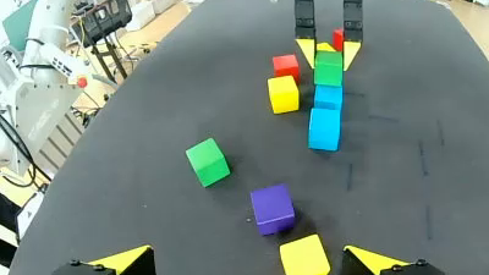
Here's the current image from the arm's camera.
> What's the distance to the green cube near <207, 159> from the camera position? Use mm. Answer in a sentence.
From where the picture was taken, the green cube near <207, 159> is about 236 millimeters away.
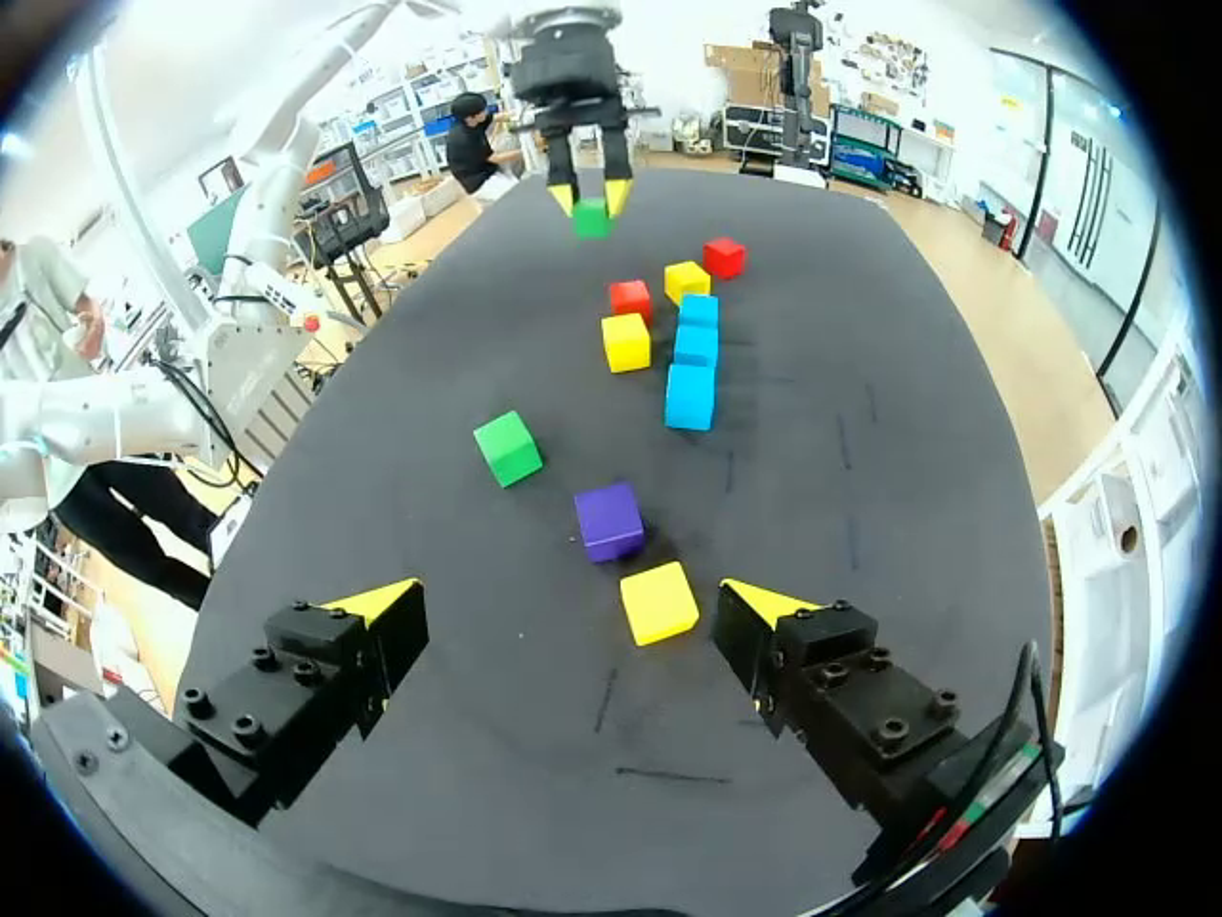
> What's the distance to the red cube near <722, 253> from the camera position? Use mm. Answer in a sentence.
From where the picture was taken, the red cube near <722, 253> is about 342 millimeters away.
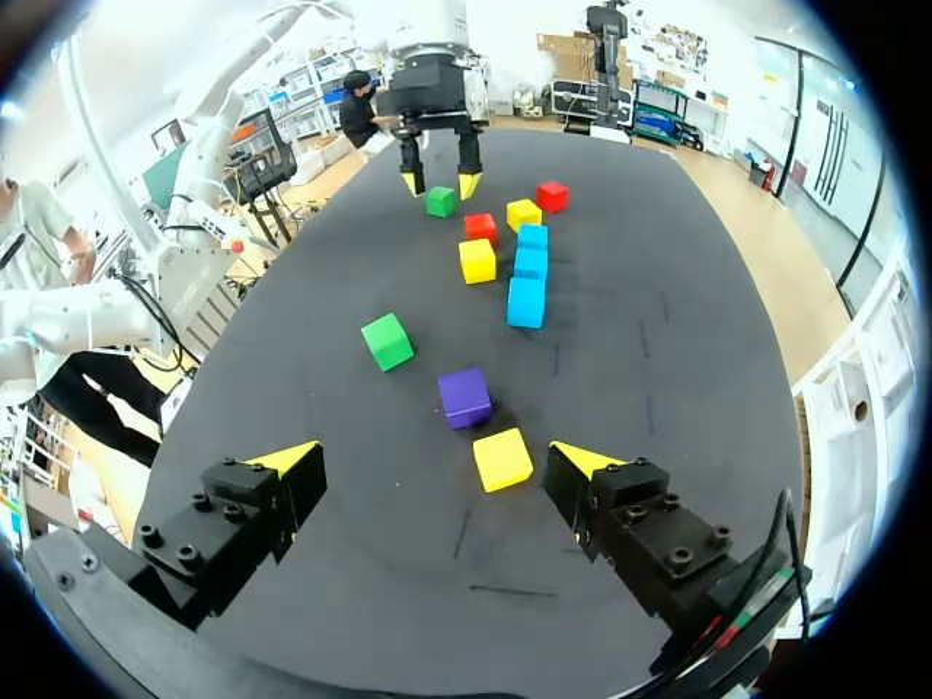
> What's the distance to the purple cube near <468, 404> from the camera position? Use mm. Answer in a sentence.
From where the picture was taken, the purple cube near <468, 404> is about 197 millimeters away.
